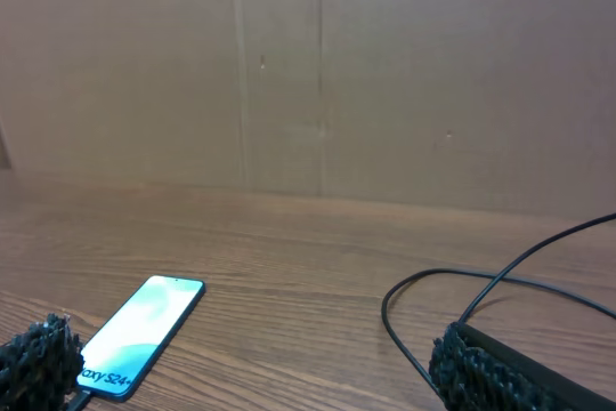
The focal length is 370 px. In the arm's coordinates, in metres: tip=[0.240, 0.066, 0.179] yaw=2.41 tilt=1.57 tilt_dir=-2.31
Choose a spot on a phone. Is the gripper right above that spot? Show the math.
Phone: at (121, 353)
Going straight down, the gripper lands: below the picture
Offset right in the picture ≈ -0.143 m
Offset up in the picture ≈ 0.179 m
Picture right, in the arm's axes = (cos(yaw), sin(yaw)) = (cos(2.41), sin(2.41)) = (-0.744, 0.668)
Picture up, in the arm's axes = (-sin(yaw), cos(yaw)) = (-0.668, -0.744)
Move = offset right × picture right + offset up × picture up = -0.143 × (-0.744, 0.668) + 0.179 × (-0.668, -0.744) = (-0.013, -0.229) m
Goal = tip + move = (0.240, 0.066) + (-0.013, -0.229) = (0.227, -0.163) m
Length of the move = √((-0.013)² + (-0.229)²) = 0.229 m
Lined up (within 0.02 m)? 0.229 ≥ 0.02, so no
